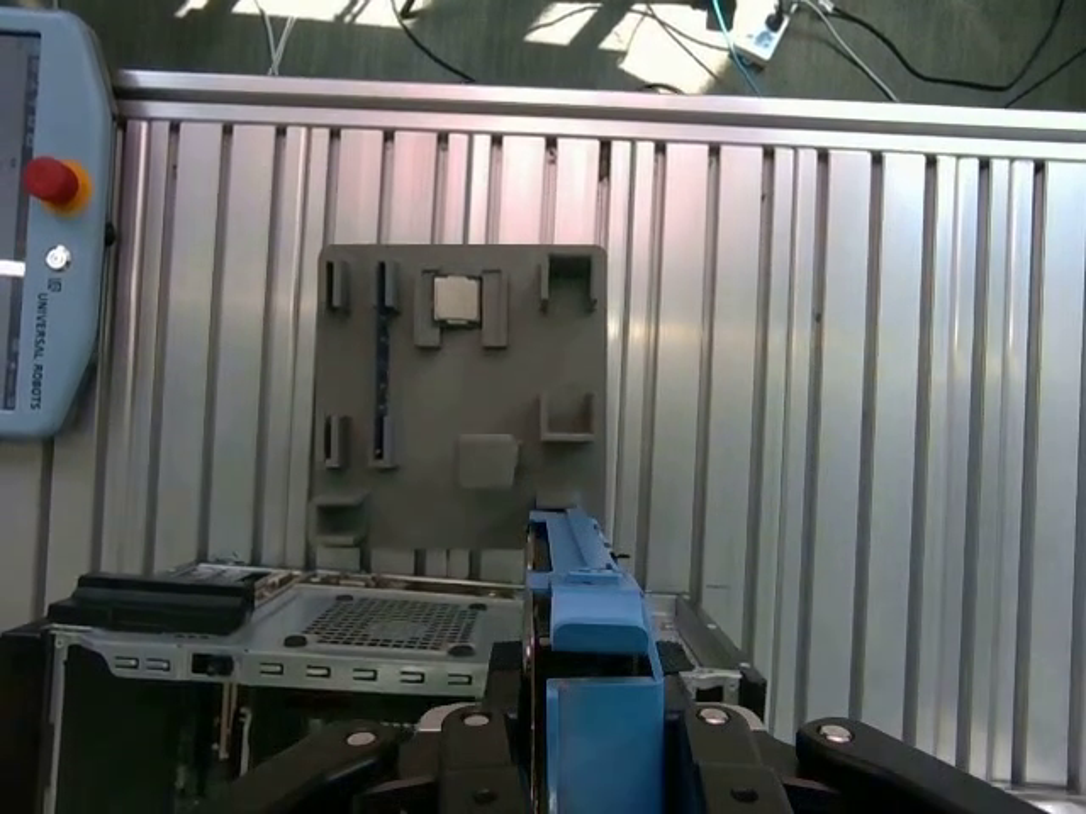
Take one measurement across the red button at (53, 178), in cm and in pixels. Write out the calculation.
Actual size ~ 2.8 cm
Edges: (43, 201), (60, 162)
Size in pixels = sqrt((60 - 43)**2 + (201 - 162)**2) = 43 px
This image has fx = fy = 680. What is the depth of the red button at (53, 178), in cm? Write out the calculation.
Depth = focal length * actual size / size in pixels = 680 * 2.8 / 43 = 44.3 cm
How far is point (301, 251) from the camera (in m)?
0.493
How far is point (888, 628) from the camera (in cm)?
48.6
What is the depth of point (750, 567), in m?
0.487
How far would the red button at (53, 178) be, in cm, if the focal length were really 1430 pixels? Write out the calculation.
Depth = focal length * actual size / size in pixels = 1430 * 2.8 / 43 = 93.1 cm
